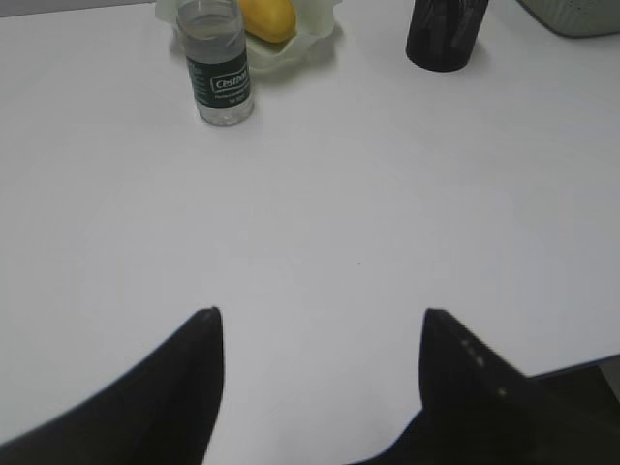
> How far do the fingertips need to slide left or right to match up with the bottle at pixel (211, 33)?
3.6 inches to the left.
> How much more must the gripper move forward for its fingers to be level with the bottle at pixel (211, 33)?
About 13.8 inches.
